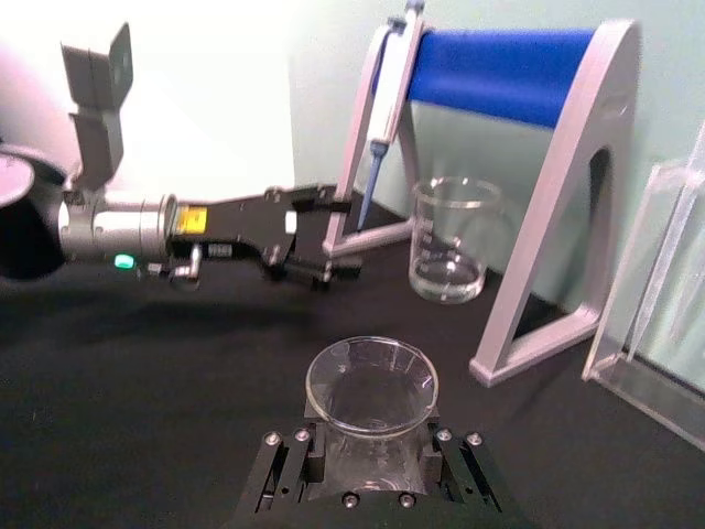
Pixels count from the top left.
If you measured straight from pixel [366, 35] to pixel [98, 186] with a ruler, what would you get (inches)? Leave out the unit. 20.9
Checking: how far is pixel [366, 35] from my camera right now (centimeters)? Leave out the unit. 68.0
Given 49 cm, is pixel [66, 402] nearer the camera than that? yes
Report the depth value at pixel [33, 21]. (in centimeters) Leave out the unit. 76.4
